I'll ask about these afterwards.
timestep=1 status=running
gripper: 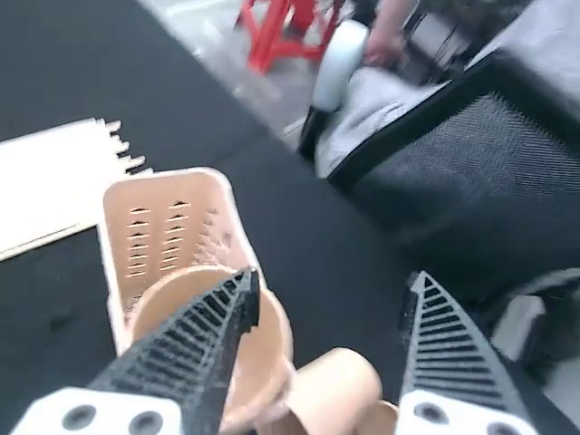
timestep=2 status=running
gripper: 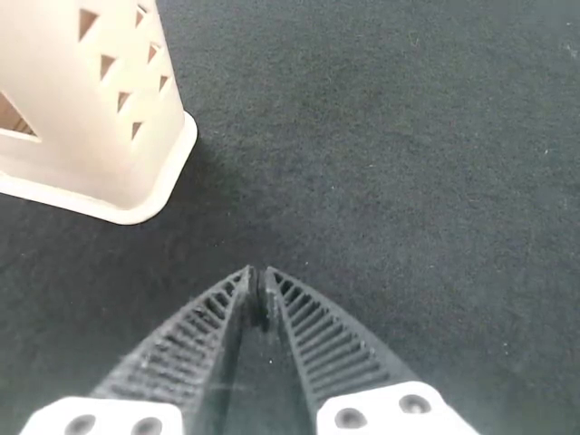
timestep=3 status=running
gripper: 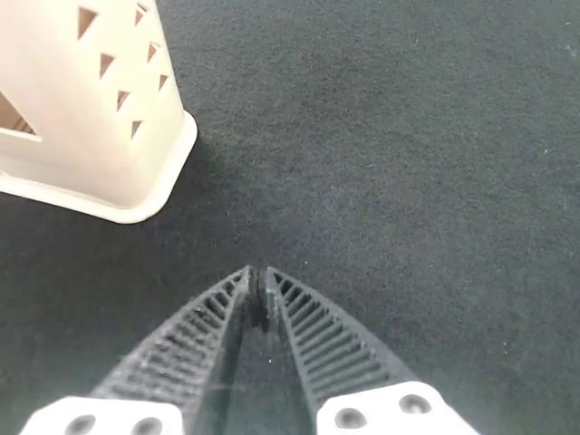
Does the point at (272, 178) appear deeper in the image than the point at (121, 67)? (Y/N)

Y.

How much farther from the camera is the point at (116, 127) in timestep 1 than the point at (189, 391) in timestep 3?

357 millimeters.

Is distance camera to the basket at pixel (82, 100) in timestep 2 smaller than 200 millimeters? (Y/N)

Y.

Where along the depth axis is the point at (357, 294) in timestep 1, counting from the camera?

~422 millimeters.

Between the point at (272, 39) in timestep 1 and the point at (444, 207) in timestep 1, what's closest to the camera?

The point at (444, 207) in timestep 1.

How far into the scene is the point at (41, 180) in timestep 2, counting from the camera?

~180 millimeters.

